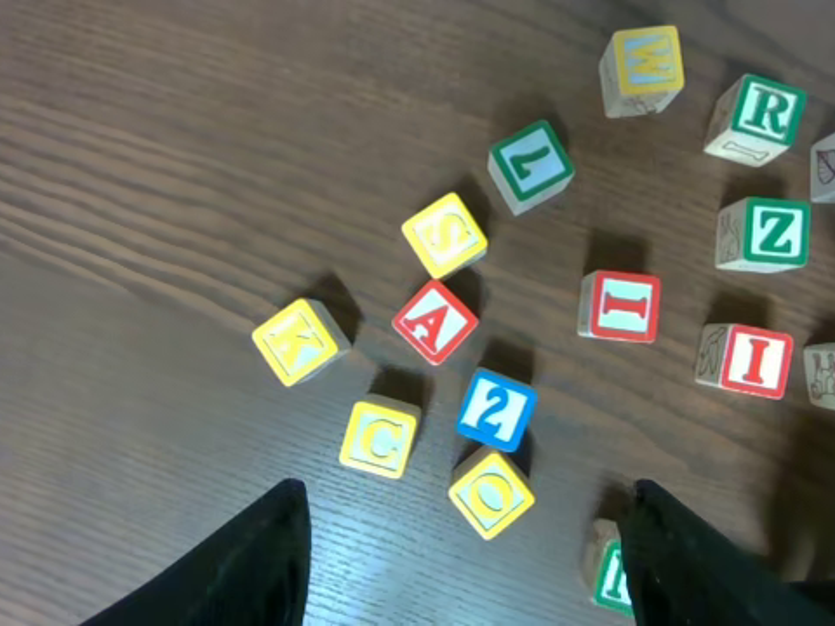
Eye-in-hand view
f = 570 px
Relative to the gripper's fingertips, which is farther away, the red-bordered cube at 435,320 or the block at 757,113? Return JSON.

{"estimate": "block"}

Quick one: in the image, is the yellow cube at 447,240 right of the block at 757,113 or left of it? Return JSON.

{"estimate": "left"}

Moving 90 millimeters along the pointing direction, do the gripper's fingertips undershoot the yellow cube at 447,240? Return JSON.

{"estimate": true}

